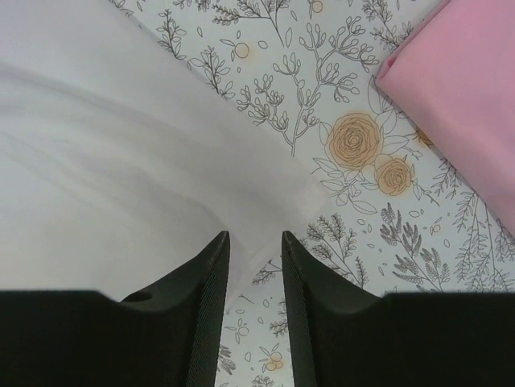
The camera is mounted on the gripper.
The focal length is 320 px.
Query: If you faced the camera, which of your ears, right or left, would be farther from the white cloth near <129, 164>?
Result: left
Query: If this photo were placed immediately to the right of another photo, would the white cloth near <129, 164> be closer to the join than to this photo's outer edge?
Result: yes
